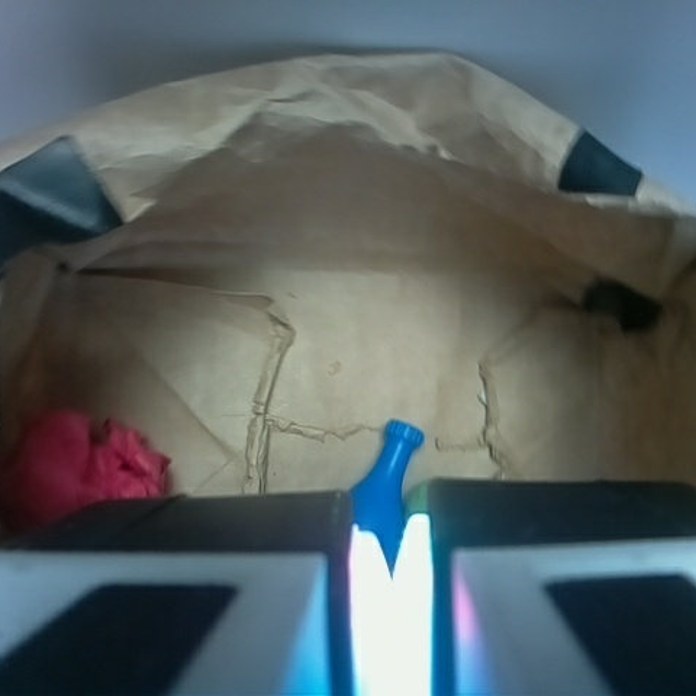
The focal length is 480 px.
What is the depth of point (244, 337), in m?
0.210
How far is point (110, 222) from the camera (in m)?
0.113
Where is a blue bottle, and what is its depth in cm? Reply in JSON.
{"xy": [377, 493], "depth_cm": 20.7}
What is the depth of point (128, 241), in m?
0.194
